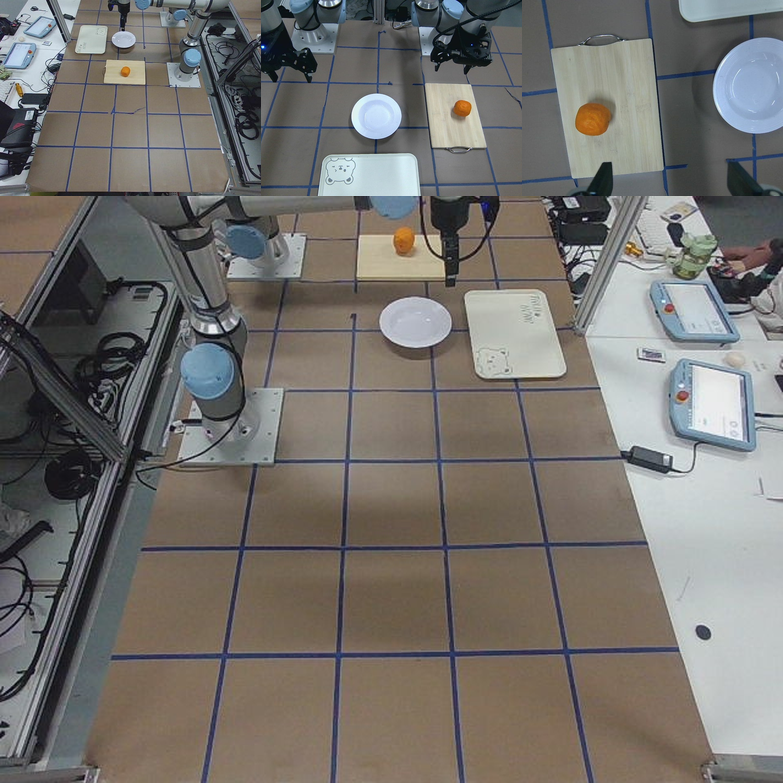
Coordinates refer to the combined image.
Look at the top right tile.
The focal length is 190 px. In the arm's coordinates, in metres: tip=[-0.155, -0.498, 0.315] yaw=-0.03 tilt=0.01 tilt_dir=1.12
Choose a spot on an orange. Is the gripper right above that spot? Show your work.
Orange: at (592, 119)
Going straight down, the gripper lands at: (658, 109)
Gap right in the image ≈ -0.142 m
Gap up in the image ≈ -0.006 m
Image right, in the arm's axes = (cos(yaw), sin(yaw)) = (cos(-0.03), sin(-0.03)) = (1.000, -0.030)
Image up, in the arm's axes = (-sin(yaw), cos(yaw)) = (0.030, 1.000)
Move = gap right × image right + gap up × image up = -0.142 × (1.000, -0.030) + (-0.006) × (0.030, 1.000) = (-0.142, -0.002) m
Target = tip + move = (-0.155, -0.498) + (-0.142, -0.002) = (-0.297, -0.500) m
Distance to move = √((-0.142)² + (-0.002)²) = 0.142 m
Lined up (within 0.02 m)? 0.142 ≥ 0.02, so no
